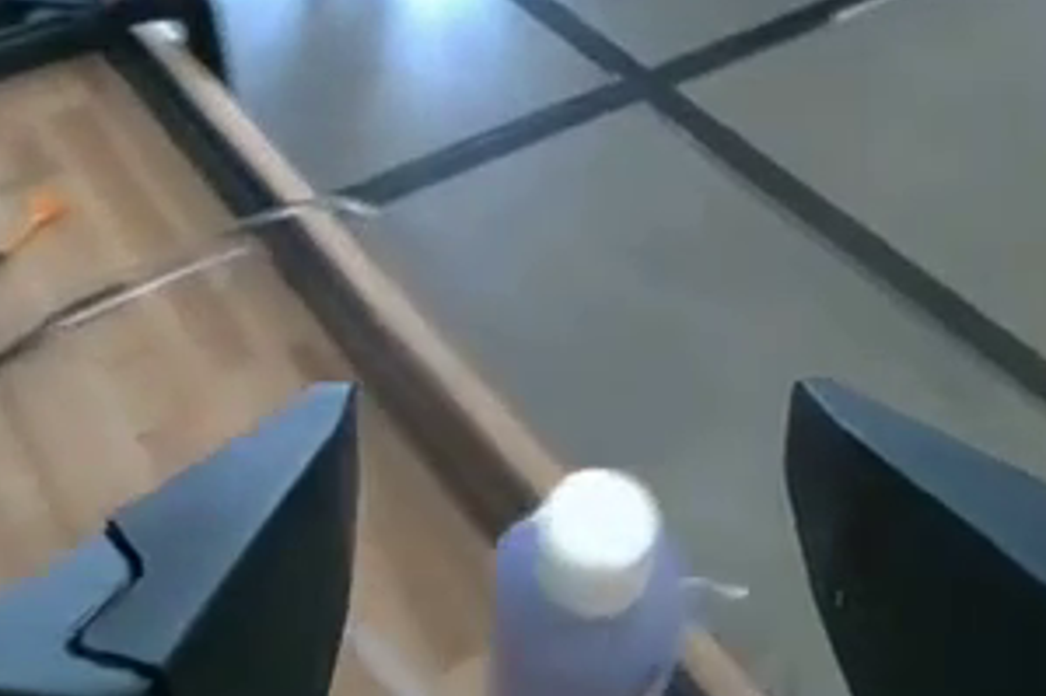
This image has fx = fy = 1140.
How wide should I open the fingers to get around the white cap in cm? Digits only. -> 2.8
From this vantage point, how far off is the white cap in cm? Digits only. -> 26.8
